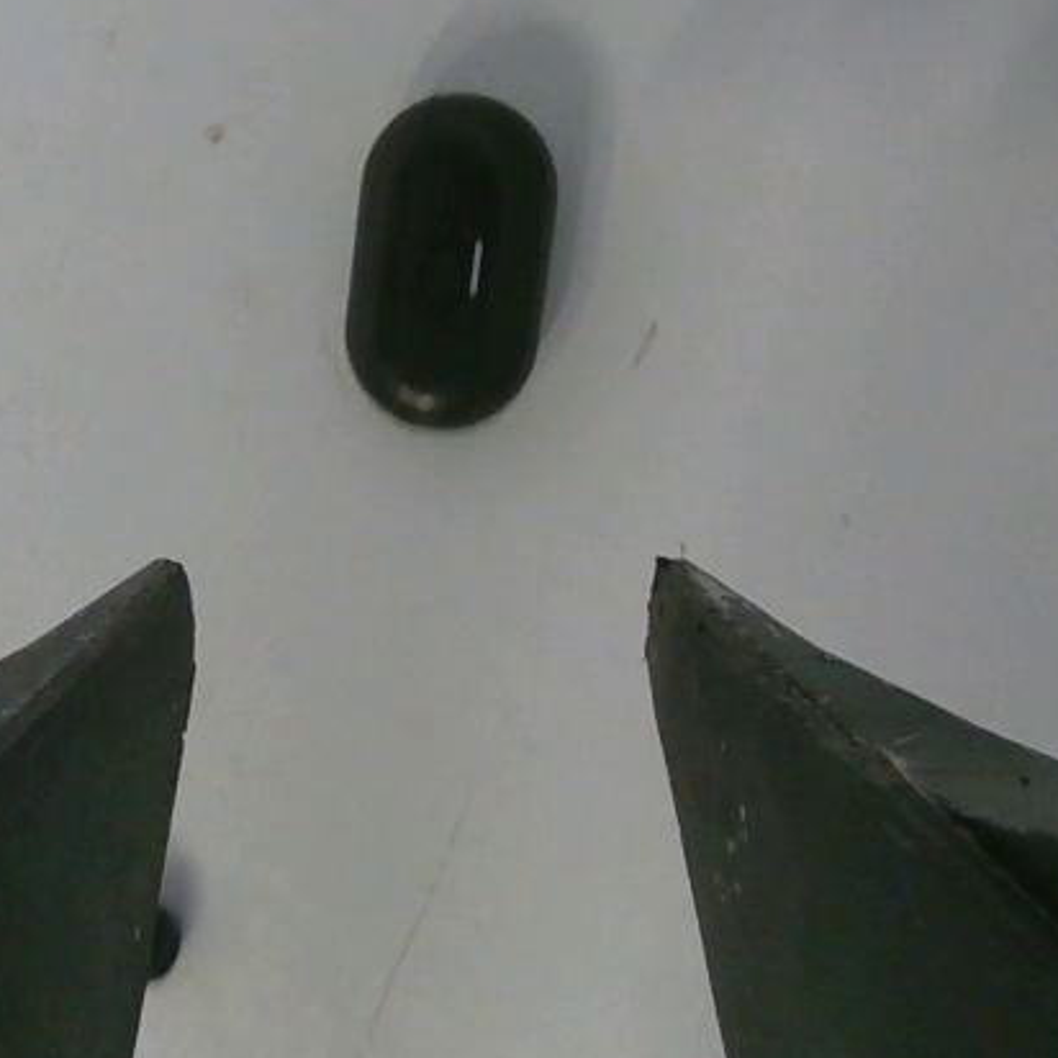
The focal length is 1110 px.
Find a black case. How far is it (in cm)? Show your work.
Location: (450, 260)
Endpoints: (426, 427), (474, 96)
Span in the image = sqrt((474 - 426)^2 + (427 - 96)^2) = 334 px
Physical span: about 6.4 cm
Distance = focal length * physical span / span in the image = 1110 * 6.4 / 334 = 21.3 cm
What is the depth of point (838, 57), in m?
0.22
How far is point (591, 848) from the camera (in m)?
0.24
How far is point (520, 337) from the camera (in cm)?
21.8
